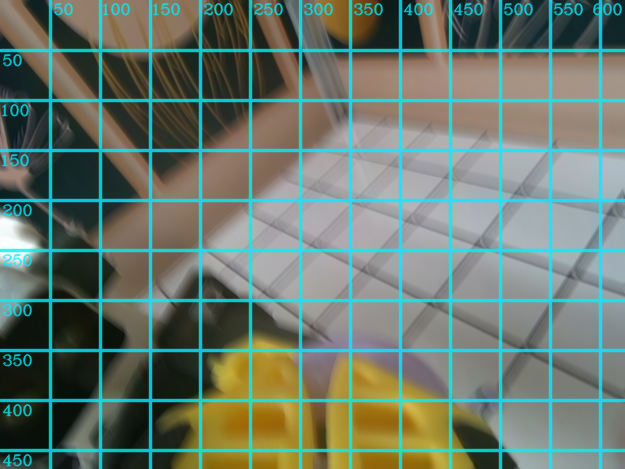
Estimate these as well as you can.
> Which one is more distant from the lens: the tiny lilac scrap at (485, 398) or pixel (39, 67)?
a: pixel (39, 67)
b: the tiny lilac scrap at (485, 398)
a
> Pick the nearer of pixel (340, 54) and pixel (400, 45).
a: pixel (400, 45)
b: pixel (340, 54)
a
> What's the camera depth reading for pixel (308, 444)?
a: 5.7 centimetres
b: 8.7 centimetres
a
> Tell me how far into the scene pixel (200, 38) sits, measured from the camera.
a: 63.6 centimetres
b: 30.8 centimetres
a
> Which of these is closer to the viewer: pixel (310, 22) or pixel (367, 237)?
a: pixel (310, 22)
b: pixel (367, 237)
b
